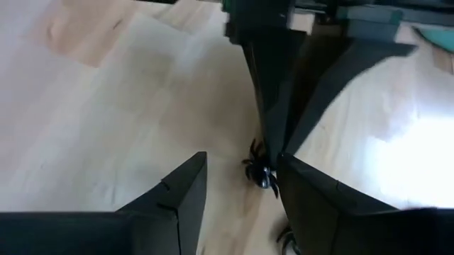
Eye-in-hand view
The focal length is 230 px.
Should the arm shift up or down, in the image from its camera, to be aimed at the black spider at pixel (259,171)?
Answer: Down
